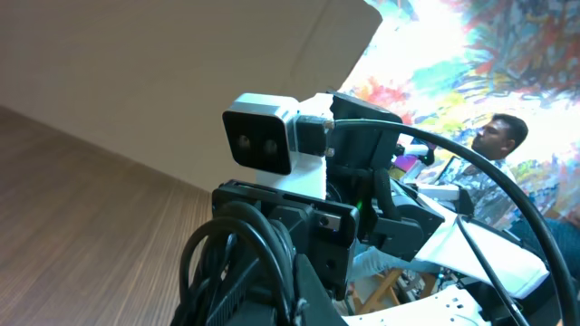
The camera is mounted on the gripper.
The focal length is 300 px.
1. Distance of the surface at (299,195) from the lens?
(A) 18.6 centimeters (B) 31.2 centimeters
A
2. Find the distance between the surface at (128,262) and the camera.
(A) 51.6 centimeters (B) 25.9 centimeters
A
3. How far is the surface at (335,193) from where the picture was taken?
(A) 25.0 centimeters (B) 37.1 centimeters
A
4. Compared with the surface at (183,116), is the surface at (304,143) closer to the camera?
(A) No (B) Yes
B
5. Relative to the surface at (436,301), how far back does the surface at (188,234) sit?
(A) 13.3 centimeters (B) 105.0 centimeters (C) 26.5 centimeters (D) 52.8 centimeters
C
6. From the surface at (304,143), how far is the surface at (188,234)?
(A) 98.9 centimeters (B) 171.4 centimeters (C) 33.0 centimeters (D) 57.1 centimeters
D
